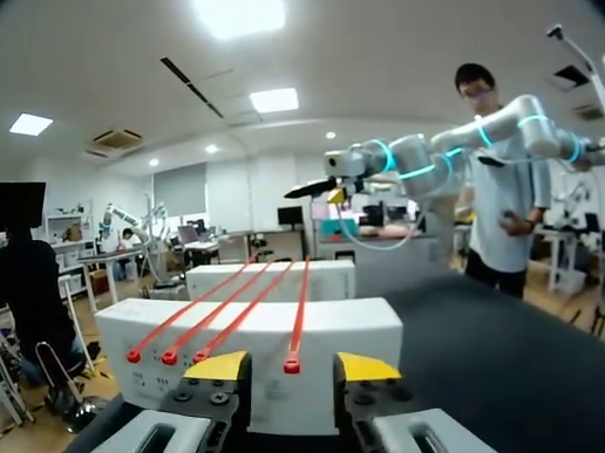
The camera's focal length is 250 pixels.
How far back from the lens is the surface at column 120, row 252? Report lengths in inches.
It's about 102.0 in away.

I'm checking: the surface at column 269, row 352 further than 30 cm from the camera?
Nope

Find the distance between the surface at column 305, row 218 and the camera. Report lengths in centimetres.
512.3 cm from the camera.

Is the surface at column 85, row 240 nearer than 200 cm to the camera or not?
Nope

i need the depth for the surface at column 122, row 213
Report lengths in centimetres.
Around 218.2 cm.

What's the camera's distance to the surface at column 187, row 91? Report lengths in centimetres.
That's 246.3 cm.

